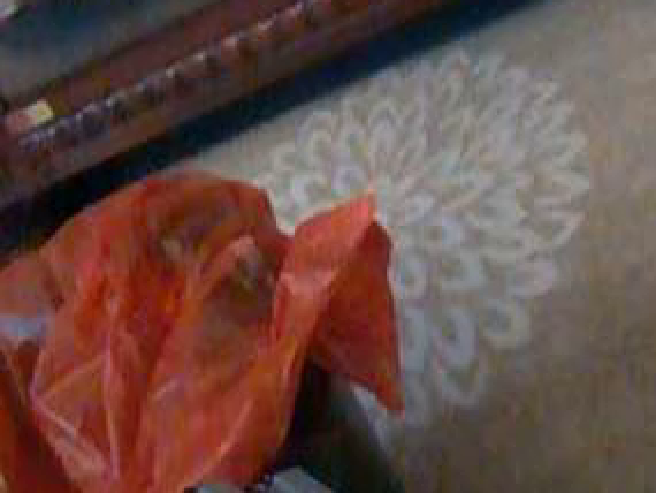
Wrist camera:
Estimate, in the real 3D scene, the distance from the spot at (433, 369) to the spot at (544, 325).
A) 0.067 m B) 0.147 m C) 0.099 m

C

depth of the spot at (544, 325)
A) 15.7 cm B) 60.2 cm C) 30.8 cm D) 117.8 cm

B

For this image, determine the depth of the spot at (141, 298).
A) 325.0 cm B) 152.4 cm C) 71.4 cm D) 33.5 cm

D

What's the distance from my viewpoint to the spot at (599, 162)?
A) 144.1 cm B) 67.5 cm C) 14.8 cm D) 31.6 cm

B

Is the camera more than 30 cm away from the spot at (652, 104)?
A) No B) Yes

B

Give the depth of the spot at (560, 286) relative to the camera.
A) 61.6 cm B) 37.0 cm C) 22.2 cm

A

